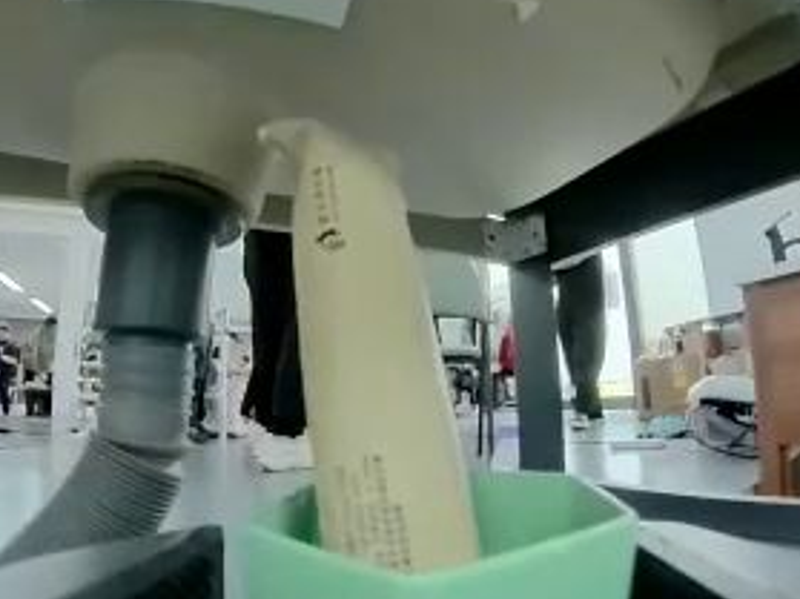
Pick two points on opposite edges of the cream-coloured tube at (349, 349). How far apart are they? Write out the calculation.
True size: about 3.0 cm
Edges: (302, 355), (433, 341)
Size in pixels = sqrt((433 - 302)^2 + (355 - 341)^2) = 132 px
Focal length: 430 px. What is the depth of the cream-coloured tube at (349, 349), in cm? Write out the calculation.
Distance = focal length * true size / size in pixels = 430 * 3.0 / 132 = 9.8 cm
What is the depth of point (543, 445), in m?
0.423
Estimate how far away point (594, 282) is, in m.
3.176
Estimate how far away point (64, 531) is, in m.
0.095
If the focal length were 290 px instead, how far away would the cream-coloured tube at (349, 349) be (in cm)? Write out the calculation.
Distance = focal length * true size / size in pixels = 290 * 3.0 / 132 = 6.6 cm
